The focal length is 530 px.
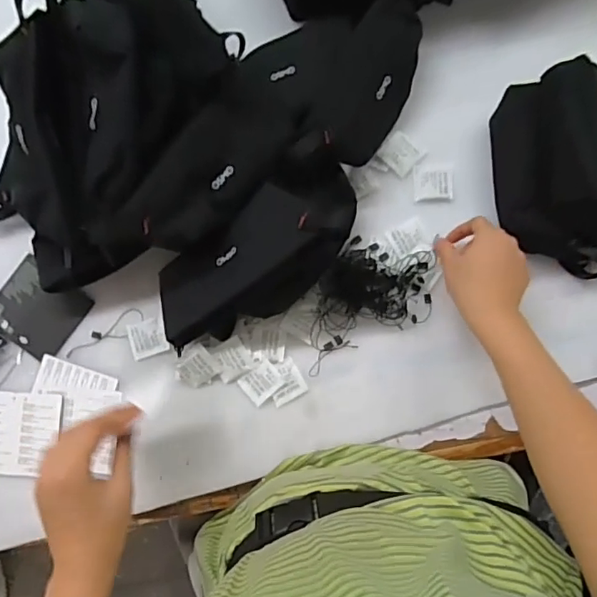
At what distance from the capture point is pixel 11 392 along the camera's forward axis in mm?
594

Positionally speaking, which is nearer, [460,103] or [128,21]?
[128,21]

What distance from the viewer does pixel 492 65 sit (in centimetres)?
60.9

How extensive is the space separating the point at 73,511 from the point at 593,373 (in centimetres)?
51.3

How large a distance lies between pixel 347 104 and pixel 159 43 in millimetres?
174

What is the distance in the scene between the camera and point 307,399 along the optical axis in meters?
0.562

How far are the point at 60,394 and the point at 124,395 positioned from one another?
75 mm

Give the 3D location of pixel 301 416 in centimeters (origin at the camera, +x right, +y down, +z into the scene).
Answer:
(0.3, 12.8, 55.8)

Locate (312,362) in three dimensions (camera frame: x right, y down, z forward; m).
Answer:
(0.016, 0.070, 0.567)

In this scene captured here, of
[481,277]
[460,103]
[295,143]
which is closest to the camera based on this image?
[481,277]

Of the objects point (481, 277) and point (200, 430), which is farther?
point (200, 430)

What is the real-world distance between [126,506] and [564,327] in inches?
18.32

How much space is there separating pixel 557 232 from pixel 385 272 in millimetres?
182

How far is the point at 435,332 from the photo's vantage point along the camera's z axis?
56.3 centimetres

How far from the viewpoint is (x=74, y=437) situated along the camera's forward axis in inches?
15.79

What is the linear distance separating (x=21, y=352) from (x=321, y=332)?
33.2cm

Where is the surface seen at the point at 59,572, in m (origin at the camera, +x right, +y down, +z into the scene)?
(-0.175, 0.201, 0.375)

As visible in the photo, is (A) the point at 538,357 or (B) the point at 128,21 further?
(B) the point at 128,21

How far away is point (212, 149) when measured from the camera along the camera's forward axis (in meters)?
0.532

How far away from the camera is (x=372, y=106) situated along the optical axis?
57.4 centimetres

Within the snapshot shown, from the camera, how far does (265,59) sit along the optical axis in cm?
60.4

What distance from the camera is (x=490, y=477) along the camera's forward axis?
475 millimetres

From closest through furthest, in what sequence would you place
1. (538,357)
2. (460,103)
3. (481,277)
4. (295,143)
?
(538,357), (481,277), (295,143), (460,103)
